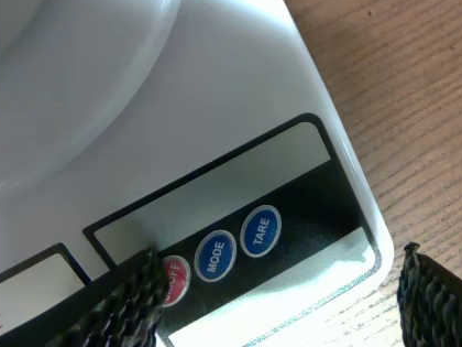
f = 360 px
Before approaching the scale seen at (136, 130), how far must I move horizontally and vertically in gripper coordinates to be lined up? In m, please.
left 0.036 m / up 0.037 m
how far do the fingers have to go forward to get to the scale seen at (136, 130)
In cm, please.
1.1 cm
